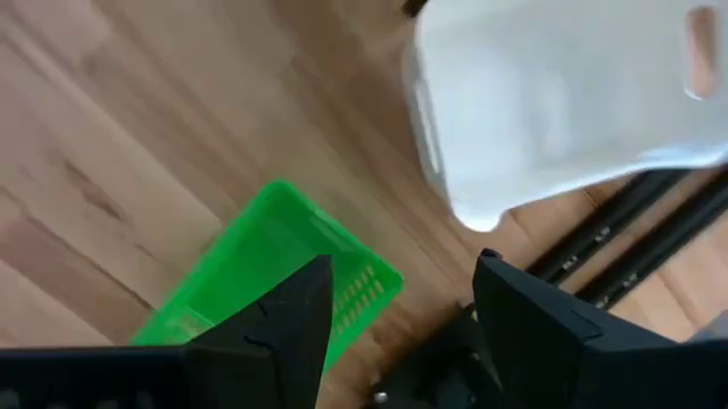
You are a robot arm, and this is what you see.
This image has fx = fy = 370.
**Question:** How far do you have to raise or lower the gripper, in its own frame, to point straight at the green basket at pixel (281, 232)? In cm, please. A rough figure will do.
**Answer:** The gripper should go 7 centimetres down.

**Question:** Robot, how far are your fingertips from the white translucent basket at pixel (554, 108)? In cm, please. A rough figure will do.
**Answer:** 26 centimetres in a straight line.

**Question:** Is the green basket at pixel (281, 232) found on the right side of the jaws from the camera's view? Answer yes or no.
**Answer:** No

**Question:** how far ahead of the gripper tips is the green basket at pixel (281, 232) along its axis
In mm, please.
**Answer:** Approx. 168 millimetres.

